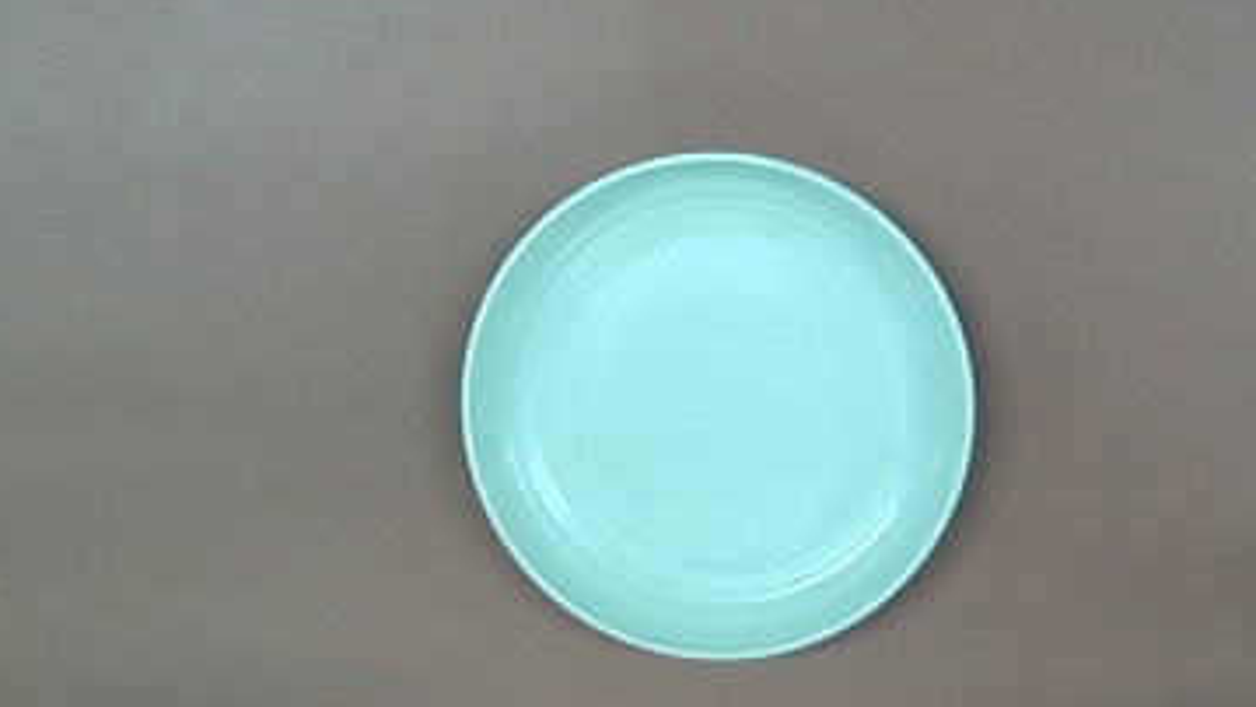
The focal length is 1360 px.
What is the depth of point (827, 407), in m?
0.54
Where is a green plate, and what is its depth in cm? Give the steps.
Position in the image: (718, 362)
Edges: (463, 407), (974, 407)
Span in the image = 974 - 463 = 511 px
True span ≈ 19.9 cm
Depth = focal length · true span / span in the image = 1360 · 19.9 / 511 = 53.0 cm
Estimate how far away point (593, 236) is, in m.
0.53
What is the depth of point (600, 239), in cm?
52.8
